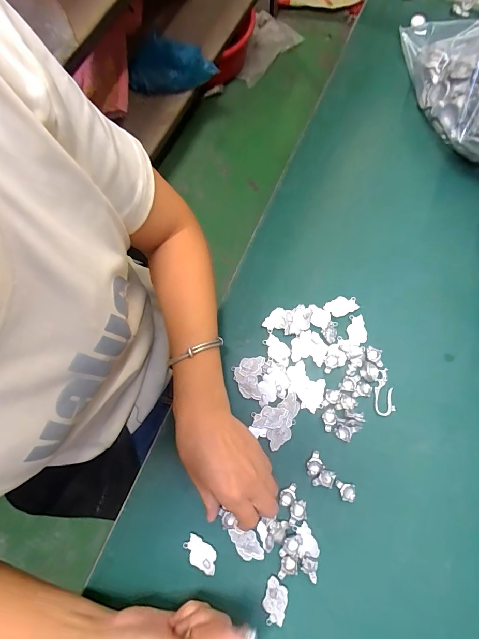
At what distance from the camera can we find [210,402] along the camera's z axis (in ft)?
1.004

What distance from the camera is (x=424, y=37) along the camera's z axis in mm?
468

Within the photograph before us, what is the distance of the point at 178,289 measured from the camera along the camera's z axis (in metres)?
0.355

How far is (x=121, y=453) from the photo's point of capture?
44.3 centimetres

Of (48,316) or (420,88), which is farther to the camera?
(420,88)

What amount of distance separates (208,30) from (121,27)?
413 mm

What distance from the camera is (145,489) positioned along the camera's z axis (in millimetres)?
345

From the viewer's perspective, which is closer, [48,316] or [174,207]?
[48,316]

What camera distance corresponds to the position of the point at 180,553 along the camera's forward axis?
1.060 feet

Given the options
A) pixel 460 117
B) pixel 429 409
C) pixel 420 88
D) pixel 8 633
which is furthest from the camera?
pixel 420 88

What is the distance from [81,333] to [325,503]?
0.282 metres

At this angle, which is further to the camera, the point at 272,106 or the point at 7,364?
the point at 272,106

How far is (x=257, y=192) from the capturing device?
1.377 metres

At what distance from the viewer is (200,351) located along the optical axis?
324 mm

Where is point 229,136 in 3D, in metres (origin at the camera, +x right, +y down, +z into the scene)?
(-0.041, -0.745, 1.360)

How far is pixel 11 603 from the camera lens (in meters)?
0.282

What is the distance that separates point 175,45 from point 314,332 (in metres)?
1.142

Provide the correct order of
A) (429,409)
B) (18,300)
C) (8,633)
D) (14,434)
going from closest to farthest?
1. (18,300)
2. (14,434)
3. (8,633)
4. (429,409)

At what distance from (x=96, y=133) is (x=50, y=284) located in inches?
4.52

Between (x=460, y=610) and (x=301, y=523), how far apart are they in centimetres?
15.9

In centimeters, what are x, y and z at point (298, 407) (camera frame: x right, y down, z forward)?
(6.4, 9.5, 36.1)

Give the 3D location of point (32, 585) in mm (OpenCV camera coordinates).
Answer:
(-189, 243, 303)

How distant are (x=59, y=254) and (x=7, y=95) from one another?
8.8cm
